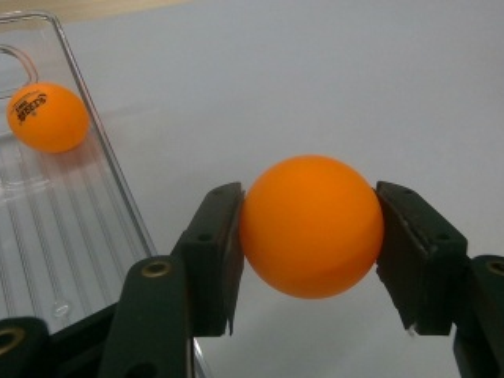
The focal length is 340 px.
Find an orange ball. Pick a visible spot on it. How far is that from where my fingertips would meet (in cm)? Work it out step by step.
Where the fingertips would meet: at (305, 211), depth ≈ 11.4 cm
Orange ball: at (46, 114), depth ≈ 18.4 cm
Forward = object depth − fingertip depth = 18.4 − 11.4 = 7.0 cm
Right of the fingertips ≈ -13.4 cm
Down from the fingertips ≈ -4.8 cm
Distance = √(forward² + right² + down²) = √(7.0² + (-13.4)² + (-4.8)²) = 15.9 cm
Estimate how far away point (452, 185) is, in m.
0.253
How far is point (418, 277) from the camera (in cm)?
7.1
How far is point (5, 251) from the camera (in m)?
0.180
